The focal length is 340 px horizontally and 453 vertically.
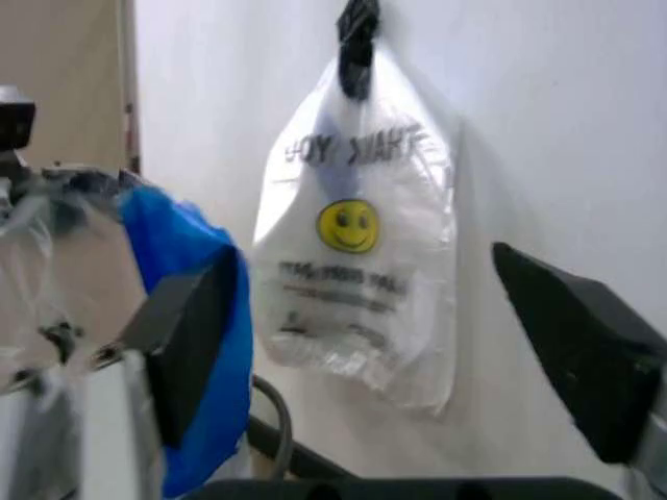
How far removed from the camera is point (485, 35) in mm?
402

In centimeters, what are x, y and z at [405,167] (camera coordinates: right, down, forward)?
(9.4, -8.0, 42.3)

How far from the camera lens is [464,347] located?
437mm

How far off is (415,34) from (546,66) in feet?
0.55

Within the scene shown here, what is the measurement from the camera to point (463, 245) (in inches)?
16.96

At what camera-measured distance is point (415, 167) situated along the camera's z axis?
411mm

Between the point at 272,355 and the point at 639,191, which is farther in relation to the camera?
the point at 272,355

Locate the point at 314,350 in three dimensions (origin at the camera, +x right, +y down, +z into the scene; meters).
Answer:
(-0.026, 0.115, 0.533)

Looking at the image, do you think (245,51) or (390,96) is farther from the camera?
(245,51)

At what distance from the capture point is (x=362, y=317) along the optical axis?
0.50 meters

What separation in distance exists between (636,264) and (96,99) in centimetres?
232.5

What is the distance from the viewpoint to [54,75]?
5.704 ft

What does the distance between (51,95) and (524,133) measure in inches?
87.44

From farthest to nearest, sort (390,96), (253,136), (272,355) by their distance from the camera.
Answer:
(253,136)
(272,355)
(390,96)

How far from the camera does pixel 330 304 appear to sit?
52.0 cm

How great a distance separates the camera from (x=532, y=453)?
397 millimetres

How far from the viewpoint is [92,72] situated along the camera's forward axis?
183.9cm

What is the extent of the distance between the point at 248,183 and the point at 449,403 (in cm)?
48.1

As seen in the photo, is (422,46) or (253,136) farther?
(253,136)

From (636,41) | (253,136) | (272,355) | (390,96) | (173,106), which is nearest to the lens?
(636,41)

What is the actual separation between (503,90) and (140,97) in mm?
931

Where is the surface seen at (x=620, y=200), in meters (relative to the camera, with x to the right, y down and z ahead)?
(0.290, -0.040, 0.335)

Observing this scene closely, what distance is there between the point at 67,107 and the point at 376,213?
2051 millimetres
